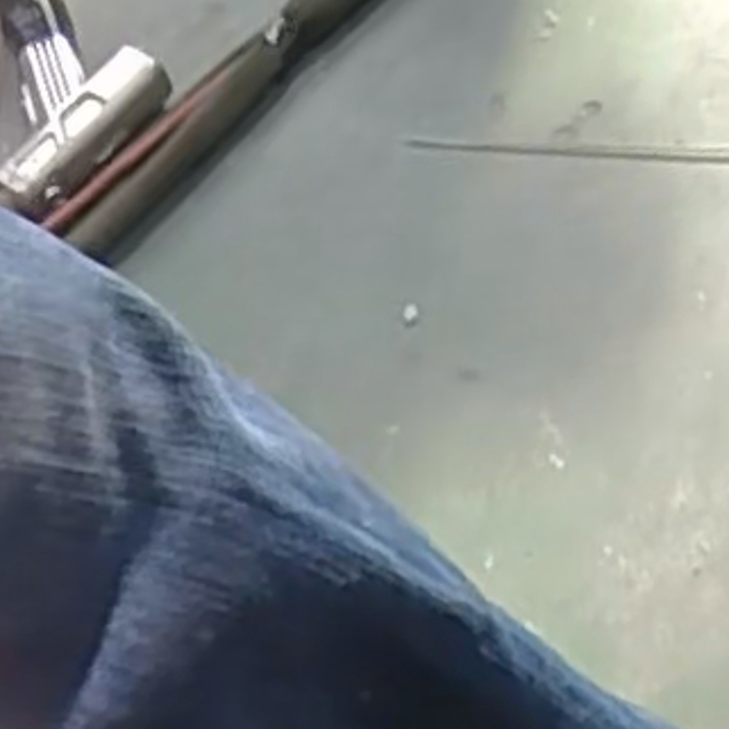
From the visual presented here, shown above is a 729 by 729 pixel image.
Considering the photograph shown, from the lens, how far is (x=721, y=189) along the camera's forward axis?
85.7 cm

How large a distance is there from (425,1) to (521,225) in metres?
0.197

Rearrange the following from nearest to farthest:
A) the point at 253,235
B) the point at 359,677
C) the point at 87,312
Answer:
the point at 87,312
the point at 359,677
the point at 253,235

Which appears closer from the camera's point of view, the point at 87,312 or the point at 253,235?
the point at 87,312

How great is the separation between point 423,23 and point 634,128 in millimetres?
168

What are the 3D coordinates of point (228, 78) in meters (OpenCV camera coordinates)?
(-0.093, -0.198, 0.973)

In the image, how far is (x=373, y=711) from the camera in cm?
36.3

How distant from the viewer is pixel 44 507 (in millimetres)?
278

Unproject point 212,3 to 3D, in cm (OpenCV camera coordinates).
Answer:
(-10.9, -26.2, 101.8)

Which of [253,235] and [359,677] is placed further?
[253,235]

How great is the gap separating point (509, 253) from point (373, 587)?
552mm

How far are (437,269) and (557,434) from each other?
0.134 metres

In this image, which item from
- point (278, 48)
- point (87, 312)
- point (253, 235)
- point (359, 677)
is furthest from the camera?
point (278, 48)

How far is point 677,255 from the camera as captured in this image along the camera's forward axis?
839mm

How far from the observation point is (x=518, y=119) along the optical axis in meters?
0.916

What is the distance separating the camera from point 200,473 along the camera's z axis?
30.1cm

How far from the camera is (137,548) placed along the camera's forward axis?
0.987 ft

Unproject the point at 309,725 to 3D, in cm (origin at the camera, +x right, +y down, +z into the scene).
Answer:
(-1.3, 8.7, 34.4)

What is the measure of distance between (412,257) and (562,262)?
93 millimetres

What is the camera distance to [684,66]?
91.3 centimetres

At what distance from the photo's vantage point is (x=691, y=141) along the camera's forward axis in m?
0.879

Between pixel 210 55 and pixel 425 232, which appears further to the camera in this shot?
pixel 210 55
